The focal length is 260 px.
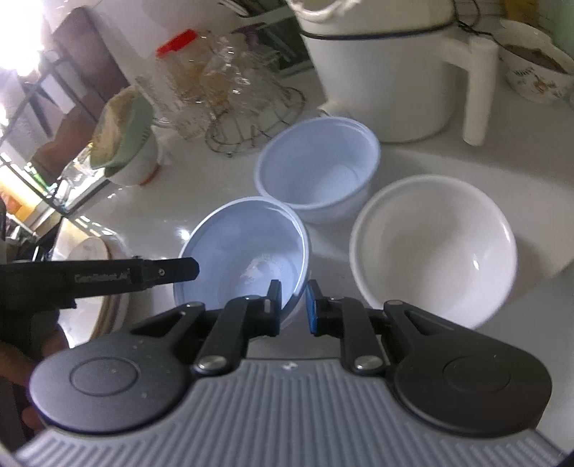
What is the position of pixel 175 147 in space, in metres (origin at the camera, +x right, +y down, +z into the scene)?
(-0.214, -0.135, 0.452)

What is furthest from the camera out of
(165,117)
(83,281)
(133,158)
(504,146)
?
(165,117)

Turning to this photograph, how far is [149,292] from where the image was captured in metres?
0.28

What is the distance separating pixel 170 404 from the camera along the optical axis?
39mm

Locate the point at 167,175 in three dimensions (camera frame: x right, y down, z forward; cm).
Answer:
(-20.5, -7.4, 40.8)

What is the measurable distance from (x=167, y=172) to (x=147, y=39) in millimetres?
318

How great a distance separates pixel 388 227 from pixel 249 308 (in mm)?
139

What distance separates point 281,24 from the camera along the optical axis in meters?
0.38

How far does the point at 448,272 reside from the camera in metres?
0.18

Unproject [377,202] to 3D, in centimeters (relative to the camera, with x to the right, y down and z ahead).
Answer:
(6.4, -1.3, 19.1)

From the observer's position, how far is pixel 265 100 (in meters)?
0.30

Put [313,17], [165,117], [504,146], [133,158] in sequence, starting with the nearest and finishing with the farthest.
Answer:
[313,17], [504,146], [133,158], [165,117]

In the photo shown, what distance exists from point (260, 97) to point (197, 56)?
0.20m

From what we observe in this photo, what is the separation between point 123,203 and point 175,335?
1.483 ft

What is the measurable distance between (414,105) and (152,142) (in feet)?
1.27

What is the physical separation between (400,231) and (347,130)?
0.391 feet

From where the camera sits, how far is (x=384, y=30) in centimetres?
16.5

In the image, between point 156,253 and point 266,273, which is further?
point 156,253

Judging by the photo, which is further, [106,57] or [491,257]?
[106,57]

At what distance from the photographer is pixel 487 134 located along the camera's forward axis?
0.24m

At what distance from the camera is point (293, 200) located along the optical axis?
0.27m

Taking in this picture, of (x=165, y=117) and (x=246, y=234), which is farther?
(x=165, y=117)

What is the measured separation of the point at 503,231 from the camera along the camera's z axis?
143 mm
